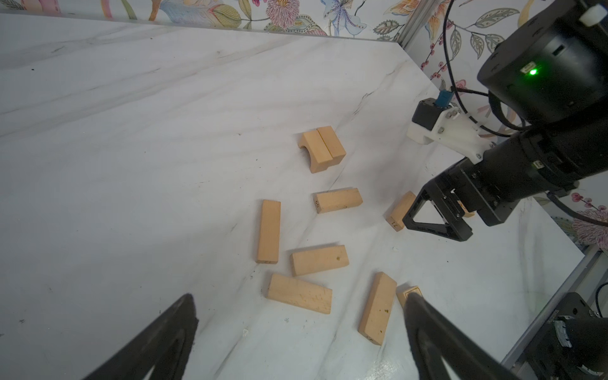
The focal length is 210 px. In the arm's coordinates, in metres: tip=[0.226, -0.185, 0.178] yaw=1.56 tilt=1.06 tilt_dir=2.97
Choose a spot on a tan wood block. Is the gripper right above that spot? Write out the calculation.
Tan wood block: pixel (338, 199)
Going straight down, the gripper lands at: (255, 321)
Offset right in the image: about 0.108 m
Offset up in the image: about 0.148 m
Image right, in the arm's axes = (cos(yaw), sin(yaw)) = (cos(1.56), sin(1.56)) = (0.011, 1.000)
Image up, in the arm's axes = (-sin(yaw), cos(yaw)) = (-1.000, 0.011)
Move = offset right * image right + offset up * image up = 0.108 * (0.011, 1.000) + 0.148 * (-1.000, 0.011) = (-0.147, 0.110) m
New position = tip + move = (0.226, -0.185) + (-0.147, 0.110) = (0.079, -0.075) m
Distance to move = sqrt((-0.147)^2 + 0.110^2) = 0.184 m
Lined up (within 0.02 m)? 0.184 >= 0.02, so no
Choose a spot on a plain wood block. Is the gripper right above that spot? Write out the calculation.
Plain wood block: pixel (324, 259)
Going straight down, the gripper lands at: (255, 321)
Offset right in the image: about 0.079 m
Offset up in the image: about 0.065 m
Image right, in the arm's axes = (cos(yaw), sin(yaw)) = (cos(1.56), sin(1.56)) = (0.011, 1.000)
Image up, in the arm's axes = (-sin(yaw), cos(yaw)) = (-1.000, 0.011)
Move = offset right * image right + offset up * image up = 0.079 * (0.011, 1.000) + 0.065 * (-1.000, 0.011) = (-0.064, 0.080) m
New position = tip + move = (0.226, -0.185) + (-0.064, 0.080) = (0.162, -0.105) m
Distance to move = sqrt((-0.064)^2 + 0.080^2) = 0.102 m
Lined up (within 0.02 m)? 0.102 >= 0.02, so no
